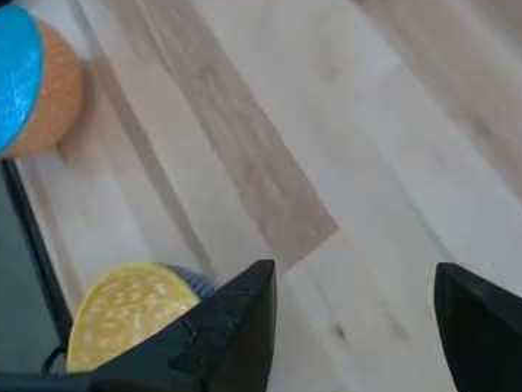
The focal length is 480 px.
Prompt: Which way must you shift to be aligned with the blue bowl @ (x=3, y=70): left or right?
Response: left

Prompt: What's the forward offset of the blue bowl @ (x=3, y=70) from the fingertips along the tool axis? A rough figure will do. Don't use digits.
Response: three hundred six millimetres

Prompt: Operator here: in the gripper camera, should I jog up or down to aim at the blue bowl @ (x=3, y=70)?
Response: up

